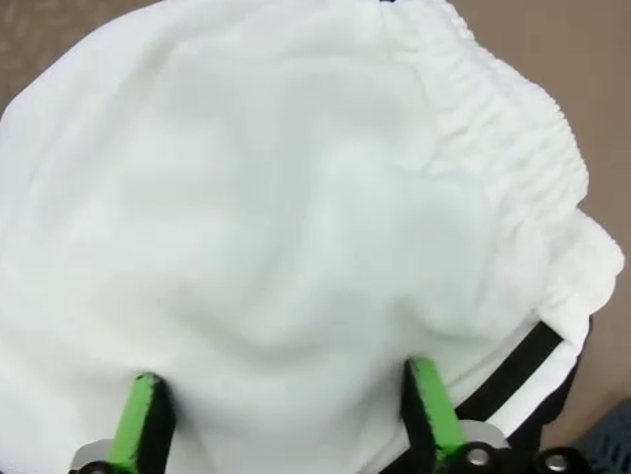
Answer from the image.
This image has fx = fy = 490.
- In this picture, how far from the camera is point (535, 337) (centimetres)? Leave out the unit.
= 15.4
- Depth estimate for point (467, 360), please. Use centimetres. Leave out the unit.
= 14.6
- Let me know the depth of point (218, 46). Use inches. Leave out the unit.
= 5.2
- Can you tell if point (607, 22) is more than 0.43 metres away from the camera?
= no
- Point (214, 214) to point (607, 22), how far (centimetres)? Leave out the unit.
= 26.0
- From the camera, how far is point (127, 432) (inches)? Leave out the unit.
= 4.2
